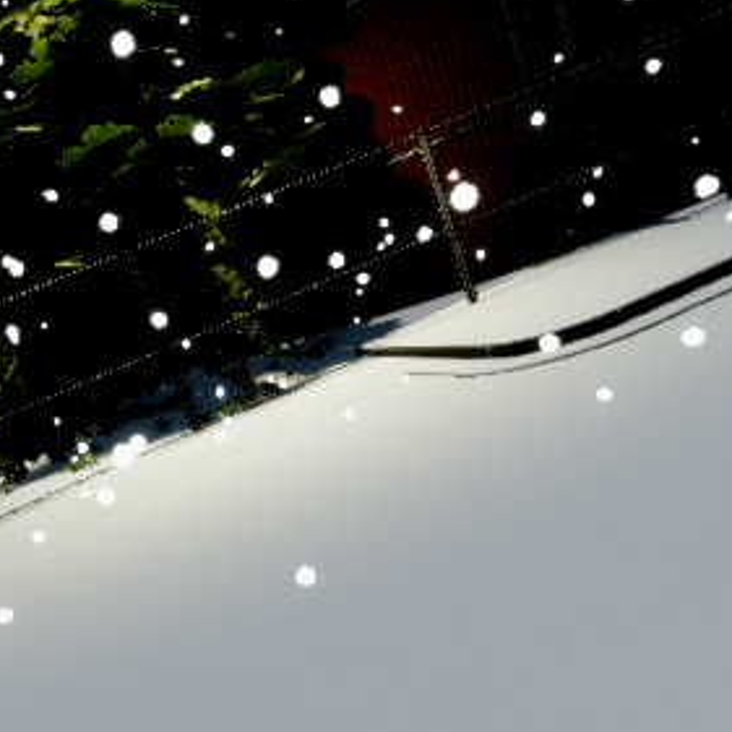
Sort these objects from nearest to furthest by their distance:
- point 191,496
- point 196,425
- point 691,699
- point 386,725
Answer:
point 691,699, point 386,725, point 191,496, point 196,425

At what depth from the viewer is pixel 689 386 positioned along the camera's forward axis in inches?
306

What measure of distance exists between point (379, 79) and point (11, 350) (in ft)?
29.9

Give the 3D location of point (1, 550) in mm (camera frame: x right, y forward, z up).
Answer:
(-4869, 10208, -2477)

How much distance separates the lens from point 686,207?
1831 cm

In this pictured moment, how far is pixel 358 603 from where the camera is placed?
5461 mm

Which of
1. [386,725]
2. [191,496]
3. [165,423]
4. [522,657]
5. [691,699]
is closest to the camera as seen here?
[691,699]

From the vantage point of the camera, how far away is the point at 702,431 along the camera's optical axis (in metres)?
6.65

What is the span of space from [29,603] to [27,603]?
5cm

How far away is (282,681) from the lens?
469 centimetres

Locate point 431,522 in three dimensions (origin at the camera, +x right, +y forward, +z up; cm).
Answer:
(45, 650, -123)

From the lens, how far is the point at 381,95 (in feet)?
59.5

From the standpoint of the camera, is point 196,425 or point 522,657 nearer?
point 522,657

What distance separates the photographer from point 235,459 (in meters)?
10.9

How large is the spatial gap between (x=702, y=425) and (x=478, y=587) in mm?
2463

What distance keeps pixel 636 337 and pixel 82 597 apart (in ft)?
21.5

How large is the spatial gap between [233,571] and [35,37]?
445 inches

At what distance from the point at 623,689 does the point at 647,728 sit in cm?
29

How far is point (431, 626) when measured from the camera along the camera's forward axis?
4.86m

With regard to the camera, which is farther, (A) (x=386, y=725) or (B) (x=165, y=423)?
(B) (x=165, y=423)

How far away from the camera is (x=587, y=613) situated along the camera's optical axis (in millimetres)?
4542

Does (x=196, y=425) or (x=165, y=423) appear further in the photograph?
(x=165, y=423)

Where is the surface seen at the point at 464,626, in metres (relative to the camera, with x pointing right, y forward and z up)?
(0.52, 4.75, -1.48)
